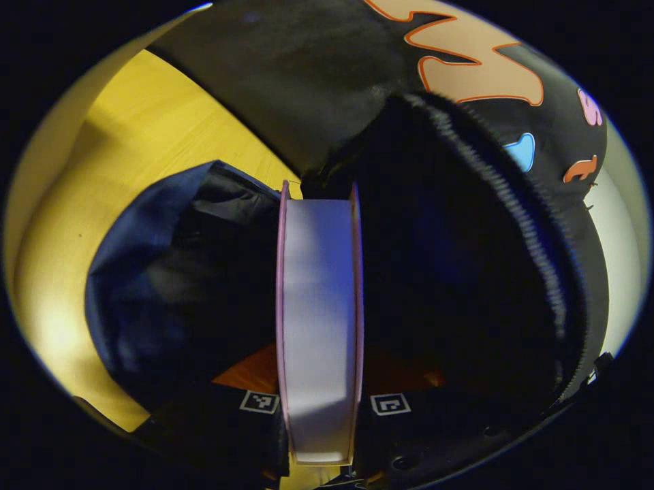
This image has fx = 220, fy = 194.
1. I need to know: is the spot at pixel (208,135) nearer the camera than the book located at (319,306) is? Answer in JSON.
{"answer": false}
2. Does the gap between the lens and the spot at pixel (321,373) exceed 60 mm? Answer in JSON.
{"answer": true}
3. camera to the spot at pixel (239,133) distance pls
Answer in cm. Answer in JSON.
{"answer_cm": 32.9}
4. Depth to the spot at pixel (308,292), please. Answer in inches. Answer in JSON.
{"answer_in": 3.3}
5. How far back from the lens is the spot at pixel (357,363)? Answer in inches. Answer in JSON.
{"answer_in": 3.0}
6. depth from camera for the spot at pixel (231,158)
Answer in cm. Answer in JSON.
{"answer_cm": 31.1}
